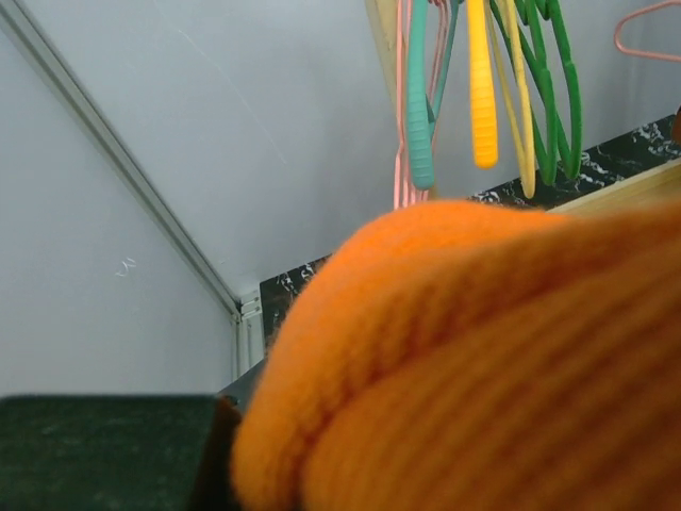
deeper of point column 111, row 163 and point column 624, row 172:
point column 624, row 172
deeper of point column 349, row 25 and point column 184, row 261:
point column 184, row 261
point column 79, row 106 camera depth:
59.4 centimeters
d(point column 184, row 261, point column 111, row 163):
20.9 centimeters
